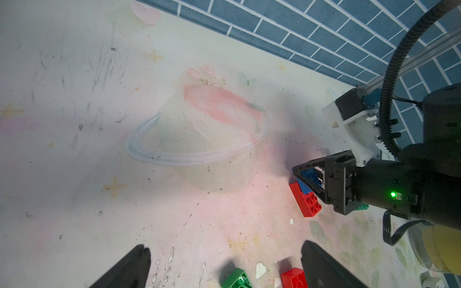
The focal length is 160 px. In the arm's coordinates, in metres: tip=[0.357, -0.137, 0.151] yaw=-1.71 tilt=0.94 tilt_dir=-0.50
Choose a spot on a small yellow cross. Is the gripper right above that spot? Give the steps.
Small yellow cross: pixel (108, 187)
Going straight down, the gripper lands at: (179, 235)
Gap right in the picture ≈ -0.090 m
Gap up in the picture ≈ 0.051 m
Picture right, in the arm's axes = (cos(yaw), sin(yaw)) = (cos(-1.71), sin(-1.71)) = (-0.139, -0.990)
Picture up, in the arm's axes = (-sin(yaw), cos(yaw)) = (0.990, -0.139)
Move = gap right * picture right + gap up * picture up = -0.090 * (-0.139, -0.990) + 0.051 * (0.990, -0.139) = (0.063, 0.082) m
Target = tip + move = (0.357, -0.137) + (0.063, 0.082) = (0.420, -0.055) m
Length of the move = sqrt(0.063^2 + 0.082^2) = 0.103 m
Lined up (within 0.02 m)? 0.103 >= 0.02, so no
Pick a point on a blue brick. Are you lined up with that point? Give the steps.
Blue brick: pixel (194, 16)
Going straight down, the gripper lands at: (179, 235)
Gap right in the picture ≈ -0.010 m, after correcting for the viewing angle (in raw pixels, the point is right of the landing spot)
Gap up in the picture ≈ 0.418 m
Picture right, in the arm's axes = (cos(yaw), sin(yaw)) = (cos(-1.71), sin(-1.71)) = (-0.139, -0.990)
Picture up, in the arm's axes = (-sin(yaw), cos(yaw)) = (0.990, -0.139)
Move = gap right * picture right + gap up * picture up = -0.010 * (-0.139, -0.990) + 0.418 * (0.990, -0.139) = (0.415, -0.048) m
Target = tip + move = (0.357, -0.137) + (0.415, -0.048) = (0.772, -0.185) m
Length of the move = sqrt(0.415^2 + (-0.048)^2) = 0.418 m
Lined up (within 0.02 m)? 0.418 >= 0.02, so no
